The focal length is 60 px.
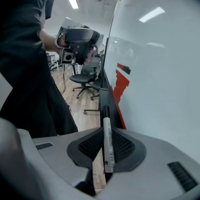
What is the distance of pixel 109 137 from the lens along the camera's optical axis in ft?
0.335

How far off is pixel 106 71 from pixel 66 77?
252.9 centimetres

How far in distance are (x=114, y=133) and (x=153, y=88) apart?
0.093m

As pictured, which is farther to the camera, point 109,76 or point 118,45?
point 109,76

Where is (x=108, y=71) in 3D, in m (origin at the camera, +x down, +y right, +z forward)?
(-0.168, 0.047, 0.327)

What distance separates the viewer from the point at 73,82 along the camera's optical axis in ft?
6.434

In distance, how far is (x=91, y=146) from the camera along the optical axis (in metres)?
0.074

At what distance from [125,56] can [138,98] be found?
11.7 cm

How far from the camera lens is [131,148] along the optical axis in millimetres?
52

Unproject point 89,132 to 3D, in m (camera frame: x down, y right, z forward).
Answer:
(0.050, -0.017, 0.085)

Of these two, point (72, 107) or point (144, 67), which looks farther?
point (72, 107)

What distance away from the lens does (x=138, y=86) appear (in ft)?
0.261

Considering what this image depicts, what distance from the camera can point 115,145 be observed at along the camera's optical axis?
0.087m

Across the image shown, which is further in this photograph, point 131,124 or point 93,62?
point 93,62

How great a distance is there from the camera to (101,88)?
0.818ft

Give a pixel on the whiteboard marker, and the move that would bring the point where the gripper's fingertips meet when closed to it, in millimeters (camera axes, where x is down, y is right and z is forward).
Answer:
(108, 147), offset (39, 4, -12)

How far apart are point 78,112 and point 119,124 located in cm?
116.1

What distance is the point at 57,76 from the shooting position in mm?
2411
